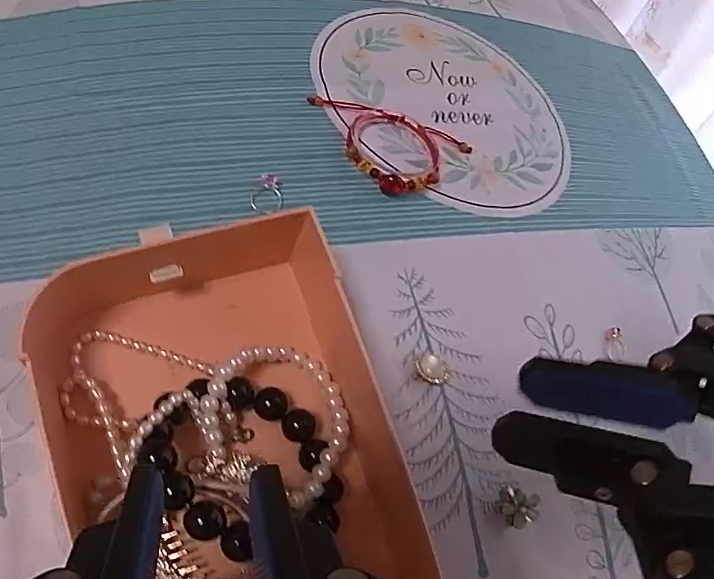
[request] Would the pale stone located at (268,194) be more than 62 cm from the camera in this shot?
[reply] no
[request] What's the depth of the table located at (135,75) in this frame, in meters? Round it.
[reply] 0.31 m
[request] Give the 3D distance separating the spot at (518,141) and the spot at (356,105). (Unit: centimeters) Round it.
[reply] 13 cm
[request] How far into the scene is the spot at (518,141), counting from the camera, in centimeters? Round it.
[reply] 38 cm
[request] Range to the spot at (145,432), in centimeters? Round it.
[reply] 19 cm
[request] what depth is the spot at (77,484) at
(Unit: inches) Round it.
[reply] 7 in
